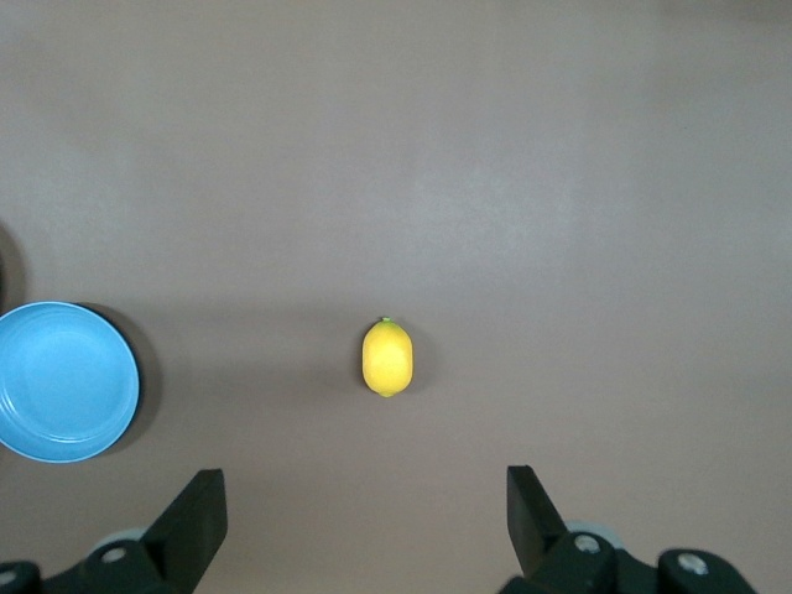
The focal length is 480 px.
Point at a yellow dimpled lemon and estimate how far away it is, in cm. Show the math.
Position in the image: (386, 343)
Edge pixels: (387, 318), (387, 396)
Size in the image = 396 - 318 = 78 px
Physical size: about 9.0 cm
Distance from the camera = focal length * physical size / size in the image = 480 * 9.0 / 78 = 55.4 cm
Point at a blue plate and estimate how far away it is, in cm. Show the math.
Position in the image: (69, 383)
Edge pixels: (69, 303), (69, 462)
Size in the image = 462 - 303 = 159 px
Physical size: about 19.5 cm
Distance from the camera = focal length * physical size / size in the image = 480 * 19.5 / 159 = 58.9 cm
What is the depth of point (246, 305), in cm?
59.2
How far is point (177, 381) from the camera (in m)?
0.598
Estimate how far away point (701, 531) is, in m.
0.627
